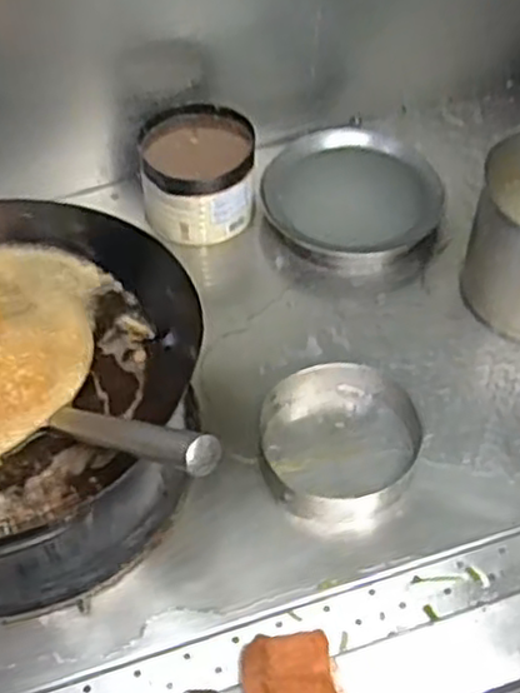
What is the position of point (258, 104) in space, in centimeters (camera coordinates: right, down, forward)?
(-0.5, -35.0, 133.0)

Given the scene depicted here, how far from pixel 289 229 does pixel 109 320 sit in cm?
35.8

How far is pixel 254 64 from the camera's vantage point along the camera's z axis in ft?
4.268

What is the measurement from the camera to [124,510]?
842 millimetres

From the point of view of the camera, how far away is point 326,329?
1.104 metres

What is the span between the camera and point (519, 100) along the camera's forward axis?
1.406m

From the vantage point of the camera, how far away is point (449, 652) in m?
0.829

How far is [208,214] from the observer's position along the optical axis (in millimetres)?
1202

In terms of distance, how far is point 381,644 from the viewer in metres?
0.843

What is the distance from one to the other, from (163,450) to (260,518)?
21.4cm

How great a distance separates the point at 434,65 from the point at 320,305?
1.672ft

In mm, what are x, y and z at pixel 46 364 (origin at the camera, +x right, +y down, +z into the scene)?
(-223, 21, 892)

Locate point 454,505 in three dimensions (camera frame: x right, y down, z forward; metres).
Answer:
(0.216, 0.180, 0.951)

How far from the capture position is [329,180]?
124.6 cm

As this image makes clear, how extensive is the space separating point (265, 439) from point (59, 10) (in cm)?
64.7

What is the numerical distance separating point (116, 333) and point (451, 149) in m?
0.639

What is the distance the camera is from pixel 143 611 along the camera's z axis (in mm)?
867
